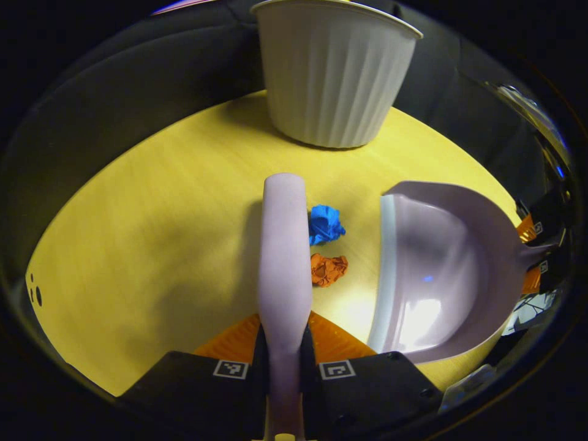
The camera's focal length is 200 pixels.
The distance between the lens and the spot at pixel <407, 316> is 15.4 centimeters.
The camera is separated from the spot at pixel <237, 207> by 20.5 centimeters.
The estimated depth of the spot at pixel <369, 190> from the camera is 22.1 centimeters.
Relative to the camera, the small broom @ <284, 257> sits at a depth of 12.1 centimeters.
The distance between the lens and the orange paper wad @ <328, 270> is 16.7 centimeters.
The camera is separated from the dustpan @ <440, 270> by 17.8 centimeters.
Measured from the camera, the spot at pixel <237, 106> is 30.2 centimeters away.
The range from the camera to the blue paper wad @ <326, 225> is 17.6 centimeters.
